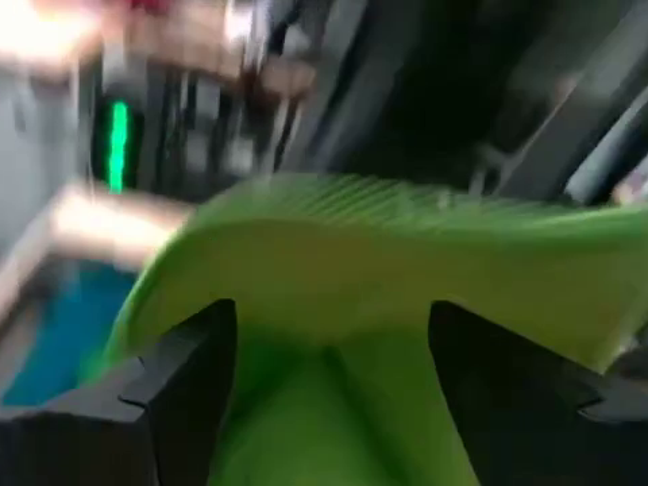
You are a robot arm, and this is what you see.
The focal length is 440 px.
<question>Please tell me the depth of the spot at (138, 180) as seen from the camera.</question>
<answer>1872 mm</answer>
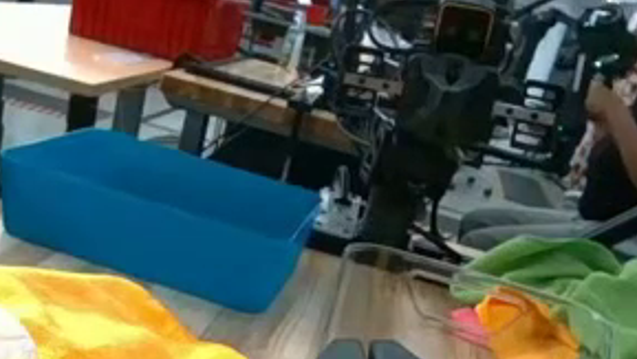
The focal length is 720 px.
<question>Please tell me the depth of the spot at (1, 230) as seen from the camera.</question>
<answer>599 mm</answer>
